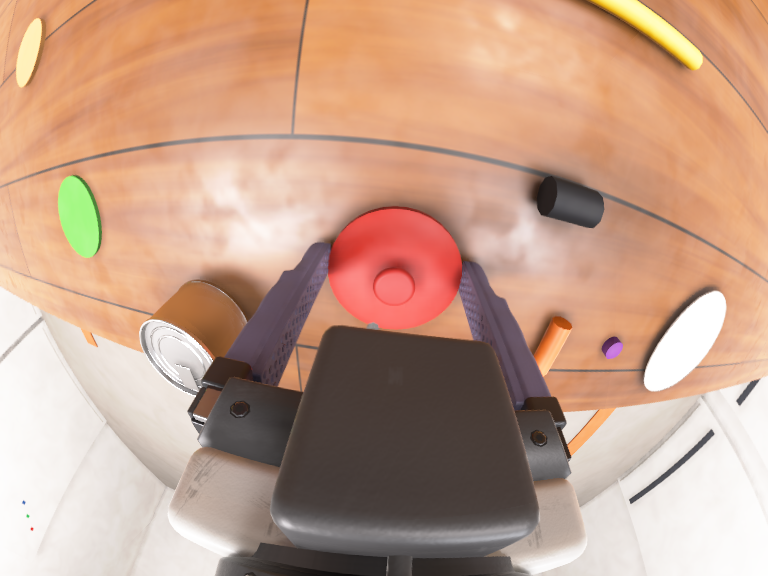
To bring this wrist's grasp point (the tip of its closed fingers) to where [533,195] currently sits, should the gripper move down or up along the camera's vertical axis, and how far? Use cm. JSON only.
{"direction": "up", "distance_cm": 3.7}

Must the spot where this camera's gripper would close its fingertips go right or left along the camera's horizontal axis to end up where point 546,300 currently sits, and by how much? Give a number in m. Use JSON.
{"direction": "right", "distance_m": 0.101}

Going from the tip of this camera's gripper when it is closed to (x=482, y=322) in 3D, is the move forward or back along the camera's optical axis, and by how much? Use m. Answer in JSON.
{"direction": "back", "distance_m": 0.048}

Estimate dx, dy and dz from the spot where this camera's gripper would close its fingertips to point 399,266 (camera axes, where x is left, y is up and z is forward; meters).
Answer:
(-0.002, -0.002, -0.011)

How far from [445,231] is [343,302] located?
0.07 m

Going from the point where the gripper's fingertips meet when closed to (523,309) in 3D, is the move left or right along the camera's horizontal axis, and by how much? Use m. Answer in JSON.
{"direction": "right", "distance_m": 0.085}

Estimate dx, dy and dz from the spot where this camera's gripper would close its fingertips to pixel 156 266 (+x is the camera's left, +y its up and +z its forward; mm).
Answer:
(180, 3, 11)

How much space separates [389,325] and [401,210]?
7.1 centimetres

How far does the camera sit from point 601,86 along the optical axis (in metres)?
0.10

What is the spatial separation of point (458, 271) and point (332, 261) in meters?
0.07

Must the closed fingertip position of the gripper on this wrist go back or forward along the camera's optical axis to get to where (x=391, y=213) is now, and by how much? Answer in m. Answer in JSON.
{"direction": "back", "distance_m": 0.022}

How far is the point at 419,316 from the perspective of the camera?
174 millimetres

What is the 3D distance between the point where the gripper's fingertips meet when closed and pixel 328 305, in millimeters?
52

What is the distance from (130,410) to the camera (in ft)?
6.29

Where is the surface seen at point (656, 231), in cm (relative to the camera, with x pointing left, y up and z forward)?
(-19.1, 4.0, 14.2)

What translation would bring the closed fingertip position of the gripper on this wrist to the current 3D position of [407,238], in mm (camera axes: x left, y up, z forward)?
(-5, 12, -18)

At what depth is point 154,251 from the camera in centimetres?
17.2

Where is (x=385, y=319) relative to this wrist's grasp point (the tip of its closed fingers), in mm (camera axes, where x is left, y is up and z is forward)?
(6, -32, 8)

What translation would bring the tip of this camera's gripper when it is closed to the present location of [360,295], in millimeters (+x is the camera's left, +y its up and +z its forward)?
(20, -18, 0)

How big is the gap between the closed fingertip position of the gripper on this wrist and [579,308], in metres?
0.13
